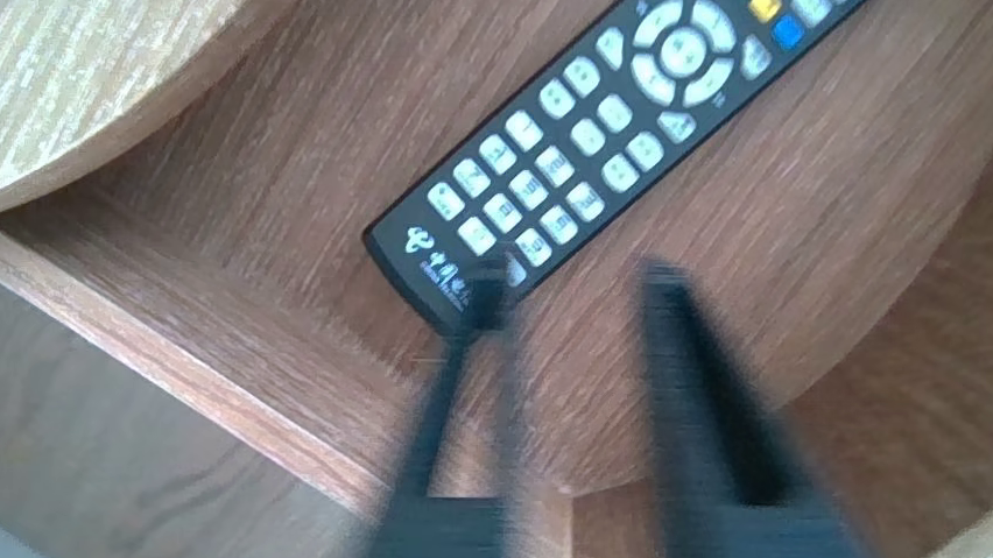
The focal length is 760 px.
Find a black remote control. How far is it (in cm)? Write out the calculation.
Pixel: (632, 87)
Opposite edges: (587, 28), (693, 150)
Size in pixels = sqrt((693 - 587)^2 + (150 - 28)^2) = 162 px
Real size: about 5.0 cm
Distance = focal length * real size / size in pixels = 760 * 5.0 / 162 = 23.5 cm
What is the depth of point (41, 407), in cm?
80.4
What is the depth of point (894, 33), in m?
0.245
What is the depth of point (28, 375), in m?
0.801
